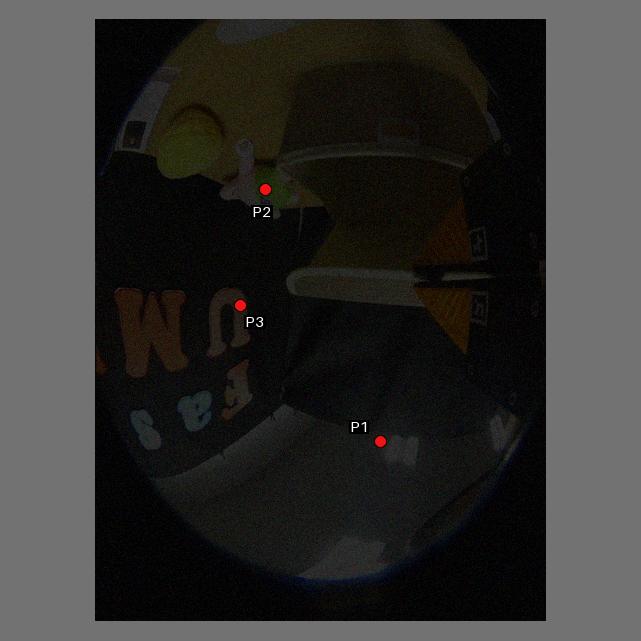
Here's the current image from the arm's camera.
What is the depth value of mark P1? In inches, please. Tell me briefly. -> About 77.1 inches.
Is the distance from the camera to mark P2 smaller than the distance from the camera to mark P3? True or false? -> true
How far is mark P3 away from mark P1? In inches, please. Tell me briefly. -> Around 84.9 inches, point to point.
